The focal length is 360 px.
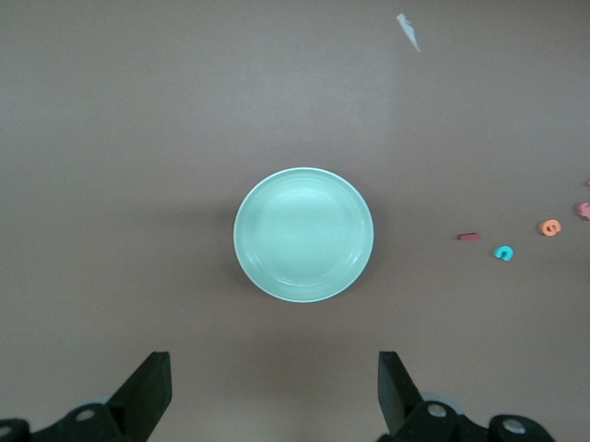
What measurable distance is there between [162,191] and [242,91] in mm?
181

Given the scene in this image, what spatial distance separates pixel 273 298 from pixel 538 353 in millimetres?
450

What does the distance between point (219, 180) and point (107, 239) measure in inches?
7.47

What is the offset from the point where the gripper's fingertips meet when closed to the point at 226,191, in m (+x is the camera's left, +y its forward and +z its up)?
(0.093, 0.350, 0.111)

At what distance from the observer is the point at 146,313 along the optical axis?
1.805ft

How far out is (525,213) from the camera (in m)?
0.54

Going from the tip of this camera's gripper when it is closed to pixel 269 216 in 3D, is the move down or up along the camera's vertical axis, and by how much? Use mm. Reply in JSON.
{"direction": "up", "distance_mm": 74}

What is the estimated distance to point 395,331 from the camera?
22.46 inches

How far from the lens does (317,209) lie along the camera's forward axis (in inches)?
20.39

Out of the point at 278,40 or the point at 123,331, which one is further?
the point at 123,331

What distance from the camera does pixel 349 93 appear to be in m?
0.49

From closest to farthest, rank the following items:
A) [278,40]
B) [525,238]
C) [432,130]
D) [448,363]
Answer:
1. [278,40]
2. [432,130]
3. [525,238]
4. [448,363]

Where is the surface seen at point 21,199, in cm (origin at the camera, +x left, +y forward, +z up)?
(39.6, 50.7, 3.7)

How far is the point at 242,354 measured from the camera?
22.43 inches

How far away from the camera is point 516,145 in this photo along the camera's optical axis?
514 millimetres

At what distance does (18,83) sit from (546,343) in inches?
34.64

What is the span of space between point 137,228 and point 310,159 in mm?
271

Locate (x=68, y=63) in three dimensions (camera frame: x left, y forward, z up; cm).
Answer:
(30.5, 47.1, 21.6)

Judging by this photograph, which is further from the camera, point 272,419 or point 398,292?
point 272,419

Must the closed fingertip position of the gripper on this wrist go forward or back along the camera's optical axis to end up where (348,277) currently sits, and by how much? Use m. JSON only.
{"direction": "forward", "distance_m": 0.362}

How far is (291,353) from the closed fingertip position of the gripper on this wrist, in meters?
0.43

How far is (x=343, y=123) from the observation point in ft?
1.64

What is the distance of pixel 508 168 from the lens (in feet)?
1.71

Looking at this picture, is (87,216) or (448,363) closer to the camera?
(87,216)

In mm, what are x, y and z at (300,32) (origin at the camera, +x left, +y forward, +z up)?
(-4, 472, 256)

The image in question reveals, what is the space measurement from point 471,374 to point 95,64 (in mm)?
736

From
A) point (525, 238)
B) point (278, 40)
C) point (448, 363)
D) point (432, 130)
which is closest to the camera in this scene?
point (278, 40)
